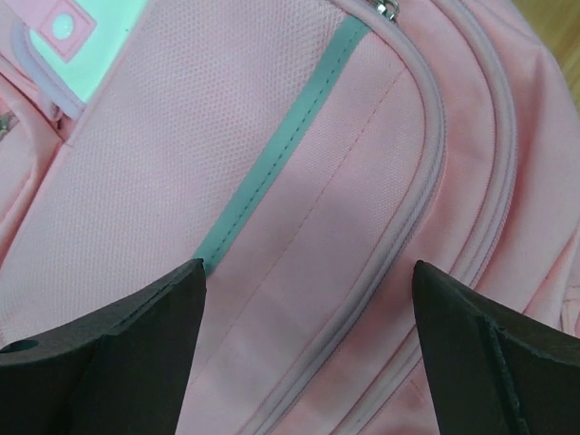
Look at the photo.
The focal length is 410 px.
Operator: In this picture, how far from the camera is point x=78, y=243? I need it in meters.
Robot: about 0.186 m
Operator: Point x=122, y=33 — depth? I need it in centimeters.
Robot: about 19.1 cm
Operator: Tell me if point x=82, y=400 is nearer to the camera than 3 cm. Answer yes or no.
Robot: no
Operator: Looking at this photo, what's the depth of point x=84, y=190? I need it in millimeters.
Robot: about 188 mm
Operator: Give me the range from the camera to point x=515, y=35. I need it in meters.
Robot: about 0.143 m
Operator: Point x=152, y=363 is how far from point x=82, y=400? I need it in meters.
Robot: about 0.031 m
